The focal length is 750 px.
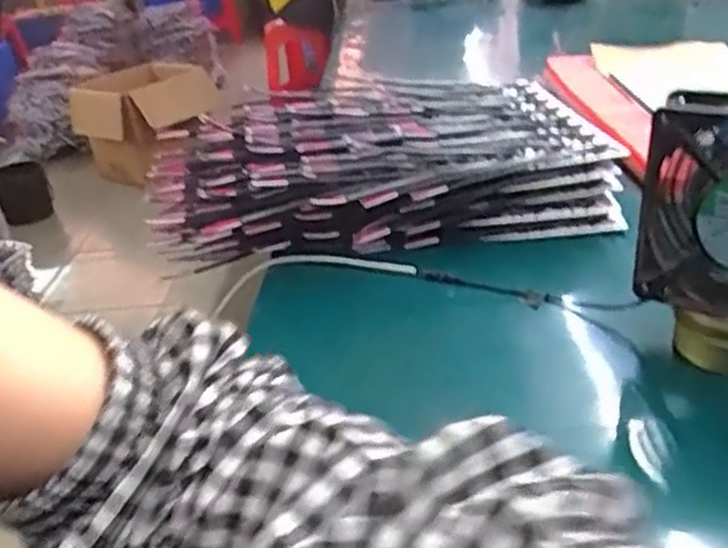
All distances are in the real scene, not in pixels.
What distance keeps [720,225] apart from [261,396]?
27.2 centimetres

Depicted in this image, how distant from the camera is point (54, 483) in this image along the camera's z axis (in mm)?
240

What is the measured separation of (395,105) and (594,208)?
19.2cm

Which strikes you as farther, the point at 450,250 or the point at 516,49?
the point at 516,49

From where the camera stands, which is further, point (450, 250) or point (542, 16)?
point (542, 16)

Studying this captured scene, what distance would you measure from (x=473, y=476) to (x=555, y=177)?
1.341 ft

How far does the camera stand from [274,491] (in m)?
0.245

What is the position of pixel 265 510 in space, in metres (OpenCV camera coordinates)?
(-0.032, 0.078, 0.244)

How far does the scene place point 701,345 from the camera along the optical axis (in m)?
0.439

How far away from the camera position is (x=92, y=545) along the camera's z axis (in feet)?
0.796

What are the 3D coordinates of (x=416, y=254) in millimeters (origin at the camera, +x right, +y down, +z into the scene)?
(42, -15, 594)

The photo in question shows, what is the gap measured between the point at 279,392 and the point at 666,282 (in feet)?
0.868

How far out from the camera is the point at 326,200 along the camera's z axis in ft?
1.818

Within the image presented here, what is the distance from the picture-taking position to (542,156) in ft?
1.910

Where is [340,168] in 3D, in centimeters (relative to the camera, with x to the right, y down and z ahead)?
(-1.8, -8.1, 57.2)

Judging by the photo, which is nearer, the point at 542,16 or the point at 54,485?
the point at 54,485

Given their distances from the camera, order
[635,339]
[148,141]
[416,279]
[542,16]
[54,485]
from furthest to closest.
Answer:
[148,141] → [542,16] → [416,279] → [635,339] → [54,485]

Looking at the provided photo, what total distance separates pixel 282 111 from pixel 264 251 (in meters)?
0.146

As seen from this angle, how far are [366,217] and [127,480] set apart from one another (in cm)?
35.6

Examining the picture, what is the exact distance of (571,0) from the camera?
1.291 meters

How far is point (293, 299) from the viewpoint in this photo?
62.6 centimetres

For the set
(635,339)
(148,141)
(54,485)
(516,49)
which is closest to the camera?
(54,485)

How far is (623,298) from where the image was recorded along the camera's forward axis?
47.7cm
